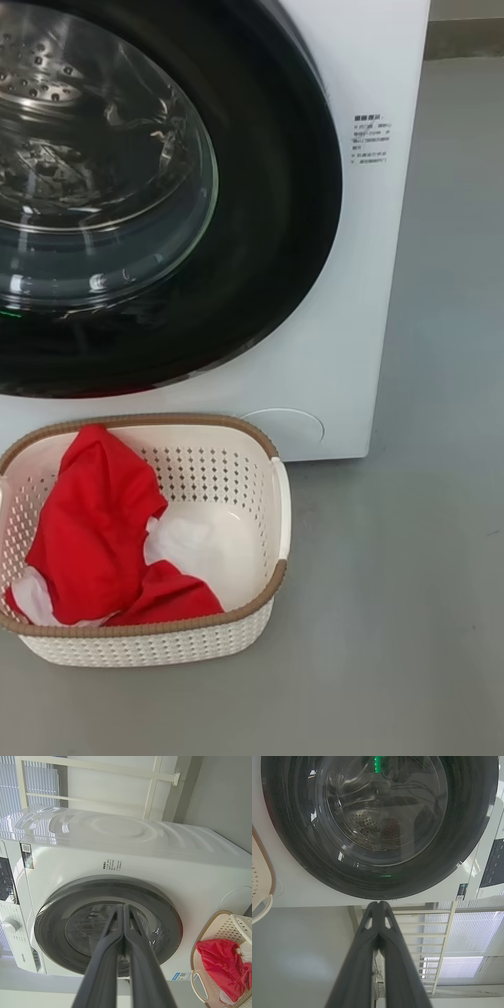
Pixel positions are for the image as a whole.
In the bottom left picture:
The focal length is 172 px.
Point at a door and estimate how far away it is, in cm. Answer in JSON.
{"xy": [52, 923], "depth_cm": 50.7}
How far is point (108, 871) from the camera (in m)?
0.45
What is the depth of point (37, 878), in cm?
46.0
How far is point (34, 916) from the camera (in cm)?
53.7
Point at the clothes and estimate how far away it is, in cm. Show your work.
Location: (220, 962)
Edges: (210, 977), (236, 951)
Span in pixels = sqrt((236 - 210)^2 + (977 - 951)^2) = 37 px
Actual span ≈ 10.8 cm
Distance from the camera = focal length * actual span / span in pixels = 172 * 10.8 / 37 = 50.2 cm
